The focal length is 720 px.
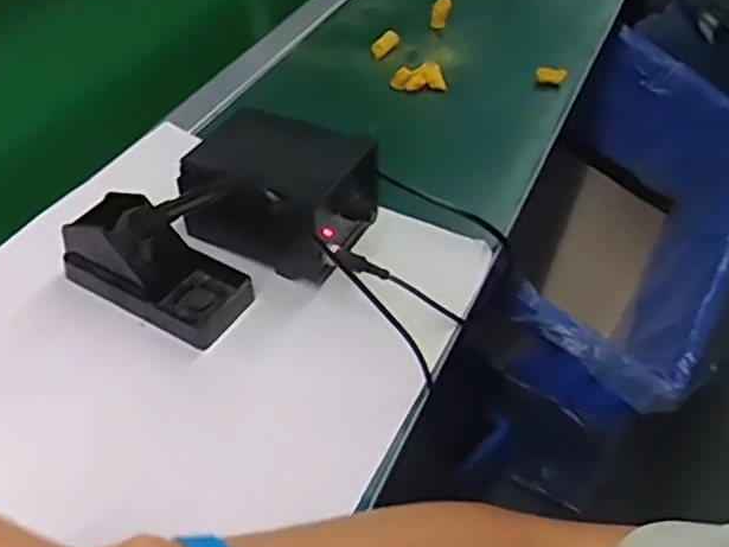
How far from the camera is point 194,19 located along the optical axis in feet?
5.798

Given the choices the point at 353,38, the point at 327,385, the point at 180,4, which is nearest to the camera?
the point at 327,385

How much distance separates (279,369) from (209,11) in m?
1.344

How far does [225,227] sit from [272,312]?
0.086 meters

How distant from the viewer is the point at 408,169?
37.47 inches

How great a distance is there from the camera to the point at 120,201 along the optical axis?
0.599 meters

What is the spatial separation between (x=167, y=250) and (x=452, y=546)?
0.340m

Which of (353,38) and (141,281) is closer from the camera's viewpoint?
(141,281)

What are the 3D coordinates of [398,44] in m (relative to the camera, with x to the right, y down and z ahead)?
(0.042, -0.283, 0.891)

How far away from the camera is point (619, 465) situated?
106.7cm

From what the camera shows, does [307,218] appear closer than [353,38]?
Yes

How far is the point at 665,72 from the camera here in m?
1.028

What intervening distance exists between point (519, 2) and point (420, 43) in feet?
0.677

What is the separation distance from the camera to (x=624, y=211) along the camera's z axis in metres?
1.319

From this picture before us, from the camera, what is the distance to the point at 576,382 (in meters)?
0.980

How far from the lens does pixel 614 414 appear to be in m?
1.012

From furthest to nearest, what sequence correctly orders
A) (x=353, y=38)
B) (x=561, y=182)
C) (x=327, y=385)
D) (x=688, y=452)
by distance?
(x=561, y=182) > (x=688, y=452) > (x=353, y=38) > (x=327, y=385)

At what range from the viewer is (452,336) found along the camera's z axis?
0.598m

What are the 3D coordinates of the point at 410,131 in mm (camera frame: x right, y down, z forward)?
(60, -184, 933)

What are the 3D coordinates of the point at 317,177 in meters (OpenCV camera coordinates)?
(-0.039, -0.080, 0.597)

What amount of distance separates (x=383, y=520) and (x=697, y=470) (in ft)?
2.707

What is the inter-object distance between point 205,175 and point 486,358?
59.5 cm

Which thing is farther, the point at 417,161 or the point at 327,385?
the point at 417,161
